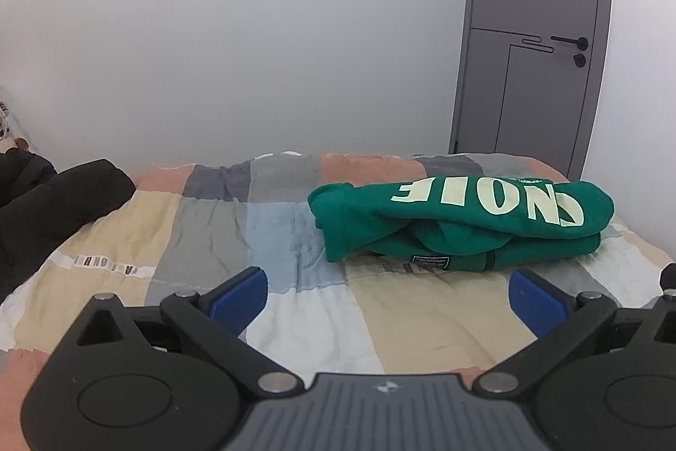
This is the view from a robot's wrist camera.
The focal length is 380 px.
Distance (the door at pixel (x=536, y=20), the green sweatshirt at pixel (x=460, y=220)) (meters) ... 1.260
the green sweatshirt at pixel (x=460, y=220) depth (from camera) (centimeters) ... 52.6
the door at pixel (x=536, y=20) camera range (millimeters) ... 1389
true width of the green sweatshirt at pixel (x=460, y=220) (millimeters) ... 151
